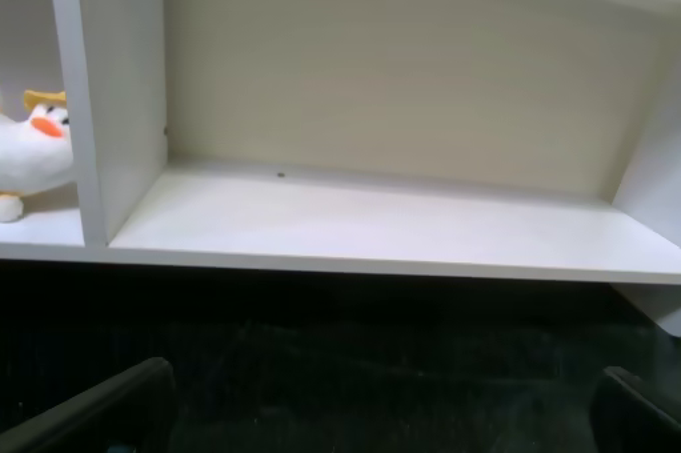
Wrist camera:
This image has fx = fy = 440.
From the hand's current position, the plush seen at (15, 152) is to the left.
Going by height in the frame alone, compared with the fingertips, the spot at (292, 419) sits lower.
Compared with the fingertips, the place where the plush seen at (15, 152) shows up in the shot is higher.
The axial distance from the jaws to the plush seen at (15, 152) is 20.2 centimeters.
